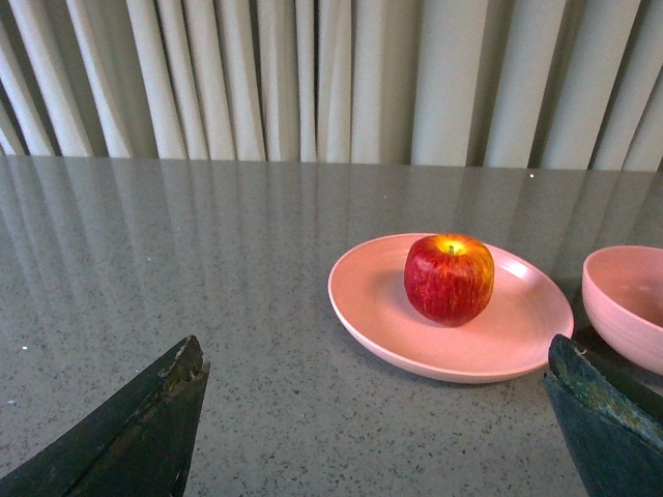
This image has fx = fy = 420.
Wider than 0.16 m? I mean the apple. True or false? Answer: false
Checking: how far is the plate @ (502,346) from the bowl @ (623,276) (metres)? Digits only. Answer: 0.139
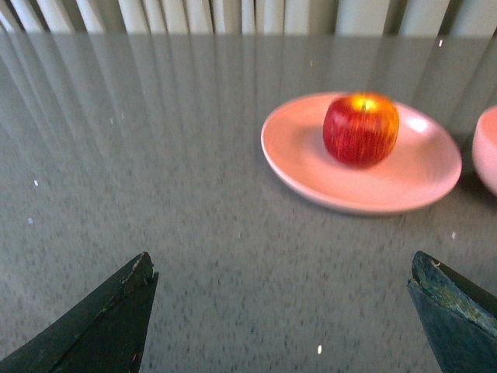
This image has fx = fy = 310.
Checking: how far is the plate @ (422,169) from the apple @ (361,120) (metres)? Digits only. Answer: 0.091
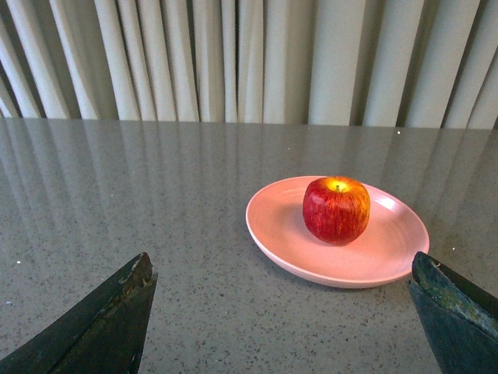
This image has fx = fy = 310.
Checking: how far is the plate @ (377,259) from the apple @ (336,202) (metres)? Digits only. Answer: 0.077
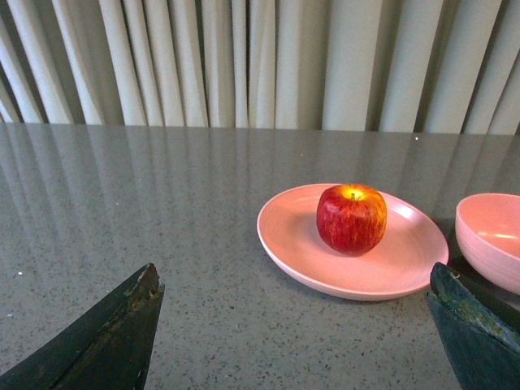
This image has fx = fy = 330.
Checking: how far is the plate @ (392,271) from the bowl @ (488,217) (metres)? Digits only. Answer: 0.139
